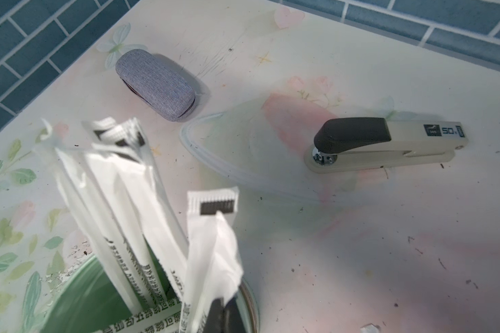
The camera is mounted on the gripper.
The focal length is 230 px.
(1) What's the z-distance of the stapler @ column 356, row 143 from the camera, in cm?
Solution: 23
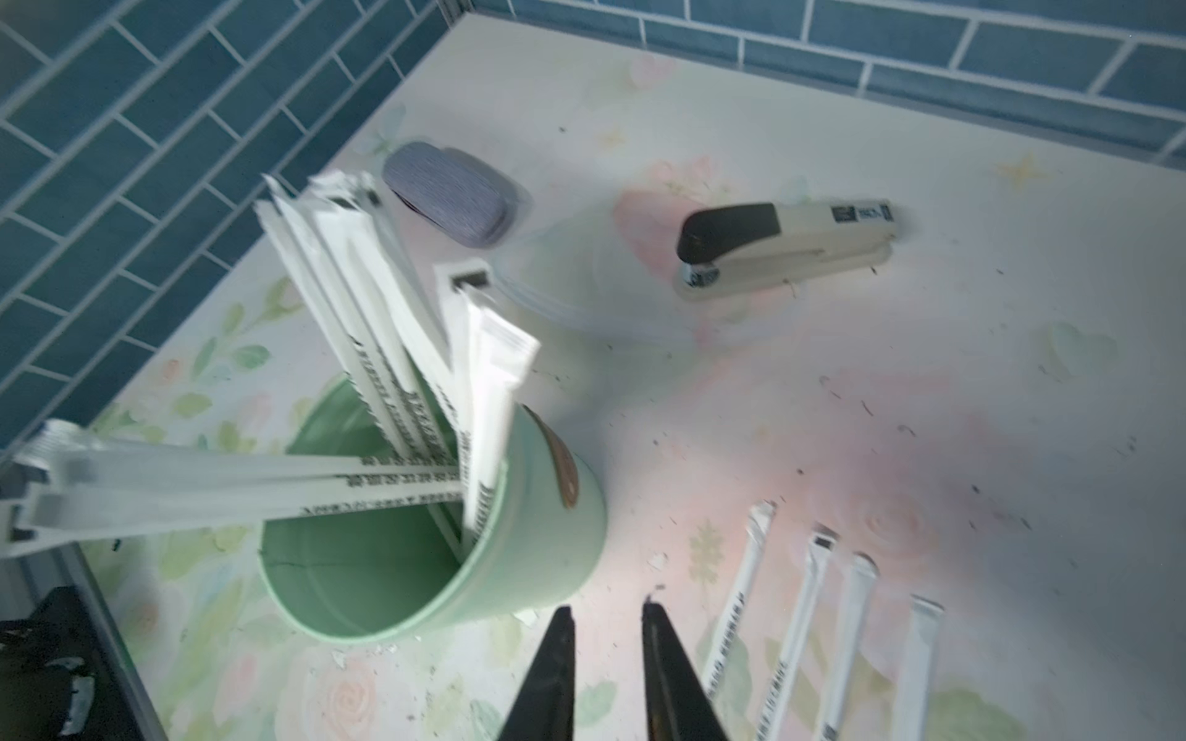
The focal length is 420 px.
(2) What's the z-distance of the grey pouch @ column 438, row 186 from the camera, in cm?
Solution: 40
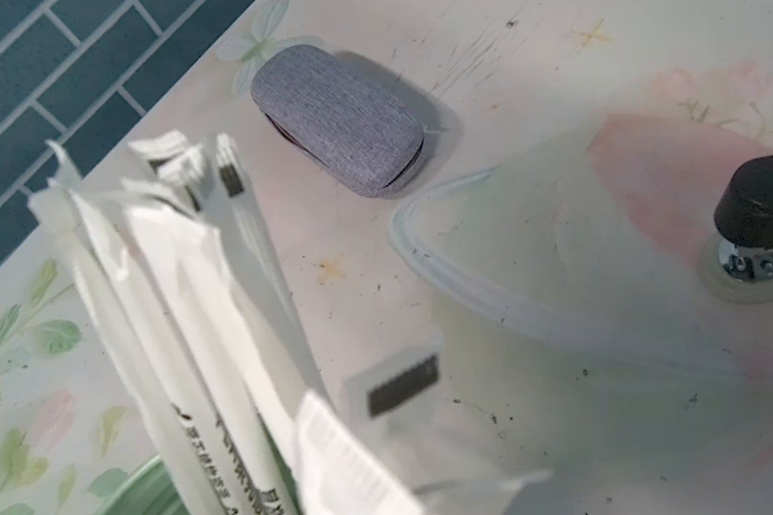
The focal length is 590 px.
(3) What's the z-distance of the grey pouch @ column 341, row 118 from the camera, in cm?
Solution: 37
